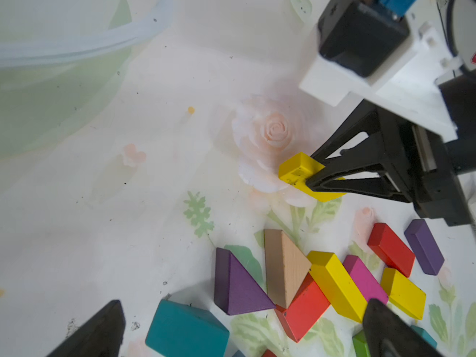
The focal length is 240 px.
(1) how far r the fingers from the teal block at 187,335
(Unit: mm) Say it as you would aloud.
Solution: ninety-four millimetres
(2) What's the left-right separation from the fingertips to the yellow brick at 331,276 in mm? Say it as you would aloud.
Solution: right: seventy millimetres
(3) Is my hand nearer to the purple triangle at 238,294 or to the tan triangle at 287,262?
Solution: the purple triangle
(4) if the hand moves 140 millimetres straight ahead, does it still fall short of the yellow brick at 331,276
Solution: nope
